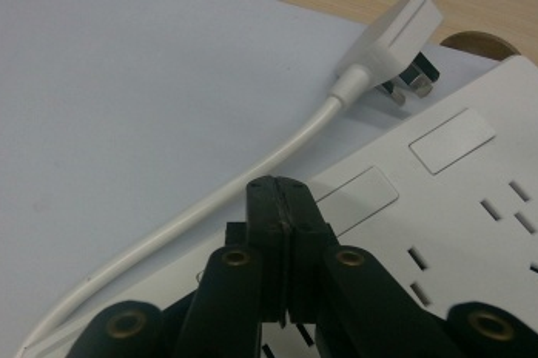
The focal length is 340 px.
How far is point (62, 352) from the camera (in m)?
0.10
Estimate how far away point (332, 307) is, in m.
0.07
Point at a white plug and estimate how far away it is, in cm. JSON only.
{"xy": [401, 47], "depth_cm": 12.3}
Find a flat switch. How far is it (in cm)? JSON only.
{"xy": [358, 198], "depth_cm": 11.5}
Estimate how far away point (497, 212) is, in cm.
11.1
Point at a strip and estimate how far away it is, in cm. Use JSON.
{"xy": [474, 224], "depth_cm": 11.0}
